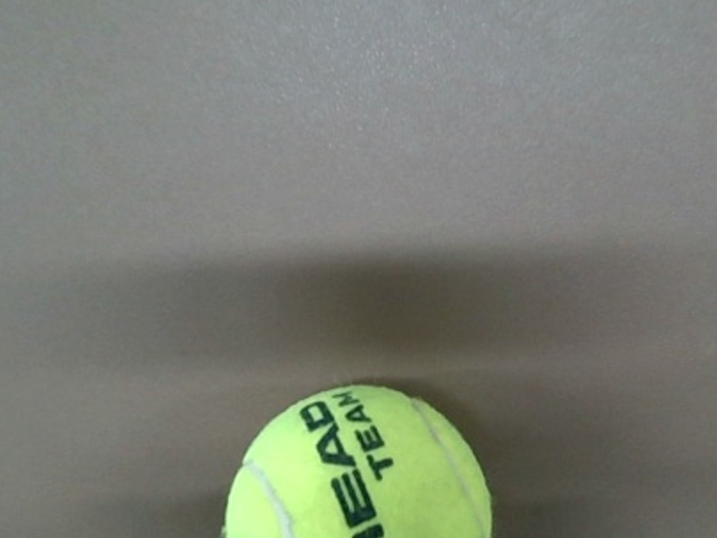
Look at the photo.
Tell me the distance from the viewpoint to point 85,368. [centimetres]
20.2 cm
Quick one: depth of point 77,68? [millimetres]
191 mm
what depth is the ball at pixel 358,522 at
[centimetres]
14.2 cm
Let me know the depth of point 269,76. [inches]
7.4 in
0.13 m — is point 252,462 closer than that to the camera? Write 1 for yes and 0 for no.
0
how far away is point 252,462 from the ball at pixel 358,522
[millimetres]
33 mm
